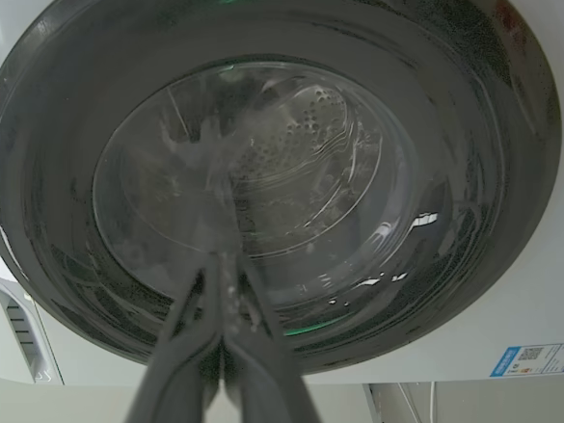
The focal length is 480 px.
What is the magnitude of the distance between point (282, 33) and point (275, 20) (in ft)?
0.04

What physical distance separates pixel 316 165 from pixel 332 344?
0.21 metres

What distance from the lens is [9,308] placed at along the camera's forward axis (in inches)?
20.18

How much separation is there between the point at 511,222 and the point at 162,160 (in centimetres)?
33.0

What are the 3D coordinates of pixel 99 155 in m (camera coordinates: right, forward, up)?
(-0.157, 0.396, 0.048)

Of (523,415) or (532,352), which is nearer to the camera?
(532,352)

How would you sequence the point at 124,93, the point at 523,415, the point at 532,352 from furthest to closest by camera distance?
the point at 523,415, the point at 532,352, the point at 124,93

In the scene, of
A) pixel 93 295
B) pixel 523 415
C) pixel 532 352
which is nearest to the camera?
pixel 93 295

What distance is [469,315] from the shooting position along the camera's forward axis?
597 mm

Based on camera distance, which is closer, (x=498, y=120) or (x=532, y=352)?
(x=498, y=120)

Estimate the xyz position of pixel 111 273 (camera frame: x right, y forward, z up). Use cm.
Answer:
(-17.9, 47.7, -6.4)

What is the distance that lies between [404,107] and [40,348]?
1.622 feet

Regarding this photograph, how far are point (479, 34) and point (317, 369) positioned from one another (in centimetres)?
39.4

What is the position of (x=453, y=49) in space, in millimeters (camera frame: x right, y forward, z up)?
(123, 376, 118)

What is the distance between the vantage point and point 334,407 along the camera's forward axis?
4.979ft

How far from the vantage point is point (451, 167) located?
0.44 meters

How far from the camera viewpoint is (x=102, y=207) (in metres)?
0.44

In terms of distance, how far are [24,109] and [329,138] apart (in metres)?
0.28

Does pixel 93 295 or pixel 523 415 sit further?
pixel 523 415

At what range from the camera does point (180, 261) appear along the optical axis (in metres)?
0.53

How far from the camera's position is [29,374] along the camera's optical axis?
57.4 centimetres

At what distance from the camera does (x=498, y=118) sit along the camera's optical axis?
411mm

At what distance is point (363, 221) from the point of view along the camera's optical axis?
520 millimetres
